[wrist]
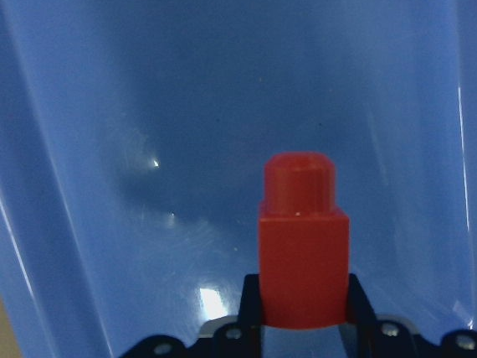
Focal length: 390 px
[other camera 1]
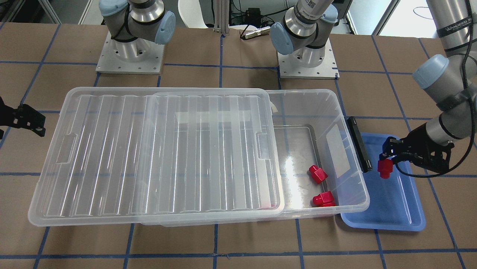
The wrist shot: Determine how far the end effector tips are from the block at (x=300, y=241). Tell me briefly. Approximately 1.4 inches.
